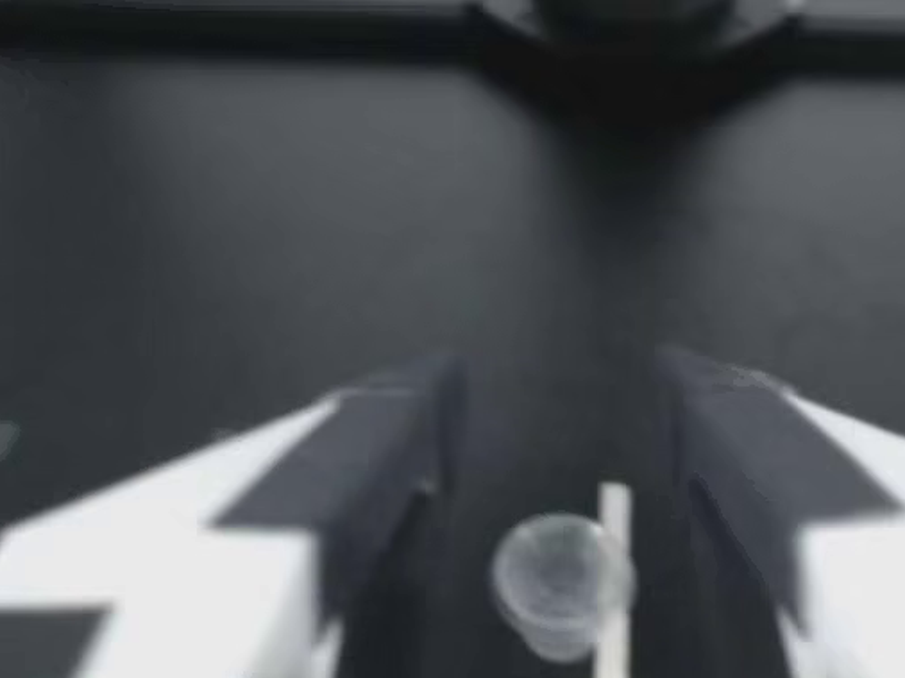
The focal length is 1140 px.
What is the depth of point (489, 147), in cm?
60.7
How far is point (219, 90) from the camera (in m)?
0.65
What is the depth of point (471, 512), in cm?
42.9
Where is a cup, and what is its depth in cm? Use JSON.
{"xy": [562, 582], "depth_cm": 37.1}
